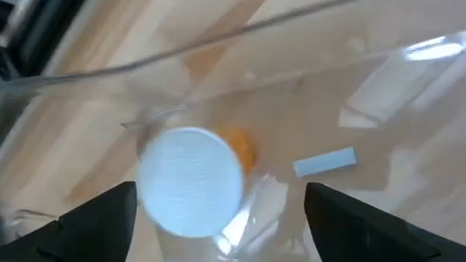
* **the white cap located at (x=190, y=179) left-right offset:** left: 1.4 cm
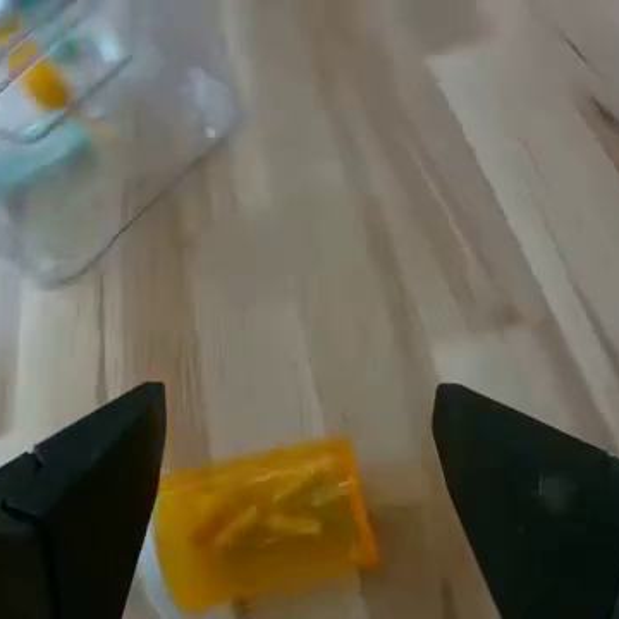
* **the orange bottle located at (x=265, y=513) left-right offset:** left: 0.8 cm
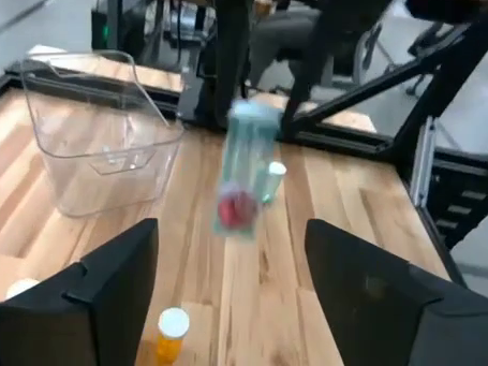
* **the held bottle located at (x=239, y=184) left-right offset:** right: 0.6 cm
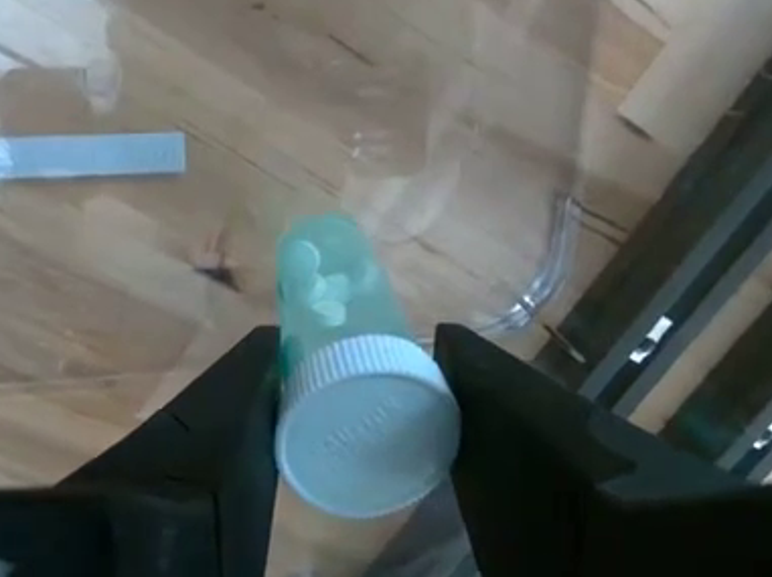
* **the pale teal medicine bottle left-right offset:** left: 0.7 cm
